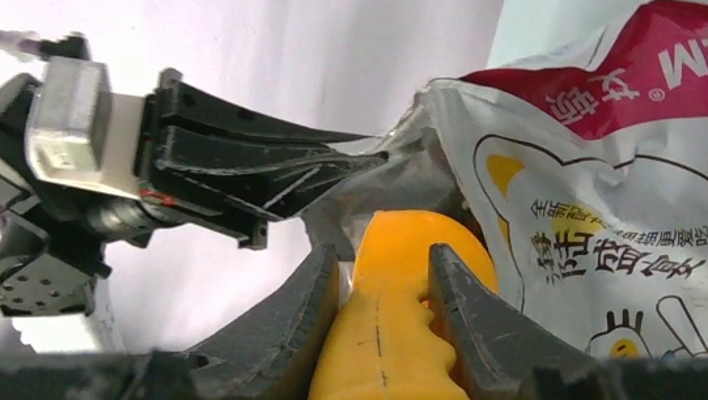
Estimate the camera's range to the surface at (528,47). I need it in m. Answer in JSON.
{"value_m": 0.657}
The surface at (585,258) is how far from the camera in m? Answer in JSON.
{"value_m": 0.257}
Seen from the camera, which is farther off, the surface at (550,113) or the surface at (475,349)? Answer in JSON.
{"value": "surface at (550,113)"}
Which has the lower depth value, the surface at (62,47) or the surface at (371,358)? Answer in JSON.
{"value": "surface at (371,358)"}
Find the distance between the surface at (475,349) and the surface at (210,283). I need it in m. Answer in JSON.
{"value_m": 0.839}
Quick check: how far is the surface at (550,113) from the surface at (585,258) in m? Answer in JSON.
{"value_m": 0.070}
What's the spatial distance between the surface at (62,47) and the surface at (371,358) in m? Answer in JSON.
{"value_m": 0.239}
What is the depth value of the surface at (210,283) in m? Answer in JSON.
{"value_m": 0.876}
